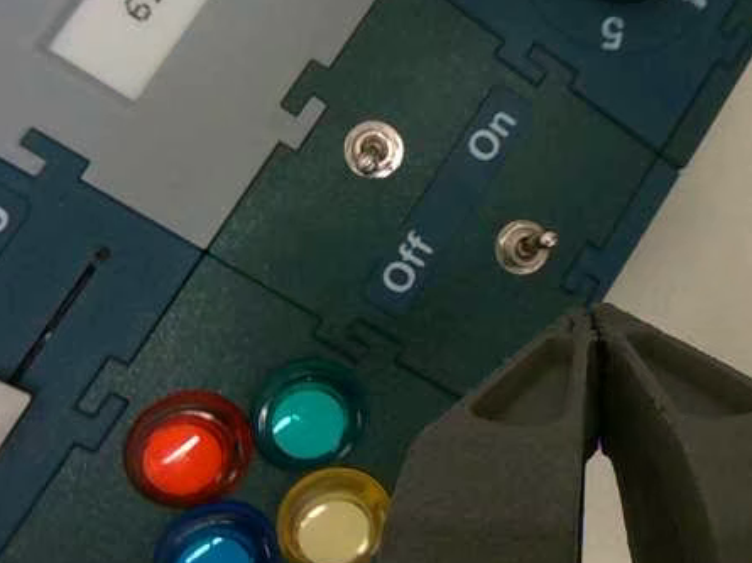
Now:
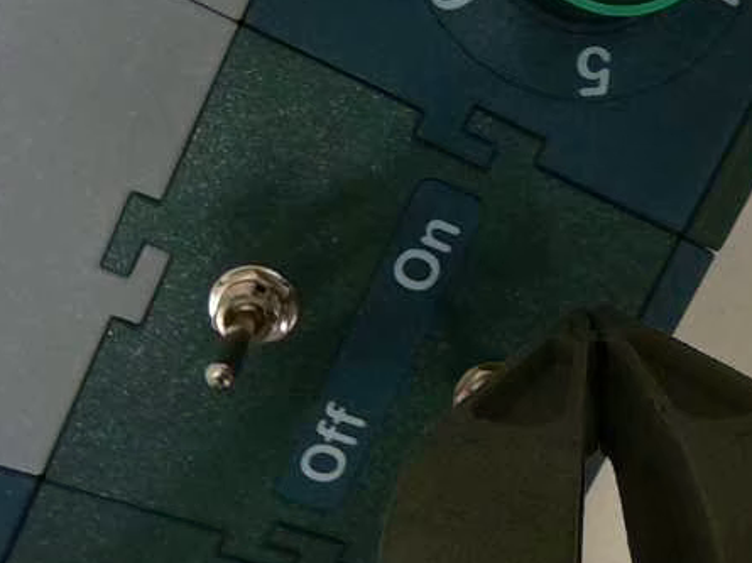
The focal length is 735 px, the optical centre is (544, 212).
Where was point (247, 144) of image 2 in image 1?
[390, 42]
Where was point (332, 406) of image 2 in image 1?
[412, 234]
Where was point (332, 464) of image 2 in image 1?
[404, 278]
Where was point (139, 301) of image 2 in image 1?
[300, 134]
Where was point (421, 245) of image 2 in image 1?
[489, 128]
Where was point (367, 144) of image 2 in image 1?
[465, 55]
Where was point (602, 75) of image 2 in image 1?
[617, 36]
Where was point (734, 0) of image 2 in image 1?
[702, 5]
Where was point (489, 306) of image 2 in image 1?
[528, 180]
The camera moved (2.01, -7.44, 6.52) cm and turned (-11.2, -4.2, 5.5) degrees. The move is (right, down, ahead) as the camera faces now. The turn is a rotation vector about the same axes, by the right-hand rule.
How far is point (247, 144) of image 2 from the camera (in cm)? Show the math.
Same point in image 1: (390, 42)
Lens distortion: small
With the camera's turn undone = (390, 42) rotated by (11.2, 4.2, -5.5) degrees = (414, -101)
Parallax in y = -101 − 144 = -245 px
Pixels from centre = -101 − 212 = -313 px
Depth = (focal length × move down − pixels from centre × move ahead) ÷ parallax = (735 × (-7.44) − (-313) × 6.52) ÷ (-245) = (-5468.4 − (-2040.76)) ÷ (-245) = -3427.64 ÷ (-245) = 14.0 cm
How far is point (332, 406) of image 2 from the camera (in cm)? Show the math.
Same point in image 1: (412, 234)
Lens distortion: small
With the camera's turn undone = (412, 234) rotated by (11.2, 4.2, -5.5) degrees = (462, 100)
Parallax in y = 100 − 406 = -306 px
Pixels from centre = 100 − 212 = -112 px
Depth = (focal length × move down − pixels from centre × move ahead) ÷ parallax = (735 × (-7.44) − (-112) × 6.52) ÷ (-306) = (-5468.4 − (-730.24)) ÷ (-306) = -4738.16 ÷ (-306) = 15.5 cm
